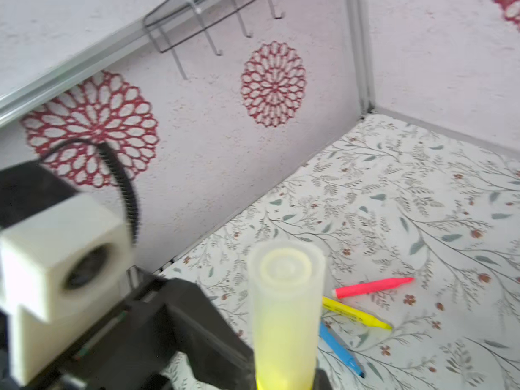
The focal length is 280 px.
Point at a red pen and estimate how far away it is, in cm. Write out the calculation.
Position in the image: (382, 285)
Endpoints: (333, 294), (414, 279)
Apparent size = √((414 − 333)² + (294 − 279)²) = 82 px
Real size ≈ 12.3 cm
Depth = focal length × real size / apparent size = 280 × 12.3 / 82 = 42.0 cm
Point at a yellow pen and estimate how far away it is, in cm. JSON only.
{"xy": [334, 306], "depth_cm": 43.7}
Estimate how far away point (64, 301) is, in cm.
9.5
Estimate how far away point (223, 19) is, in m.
0.531
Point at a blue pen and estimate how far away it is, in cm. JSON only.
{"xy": [343, 353], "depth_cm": 39.1}
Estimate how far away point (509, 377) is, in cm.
32.5
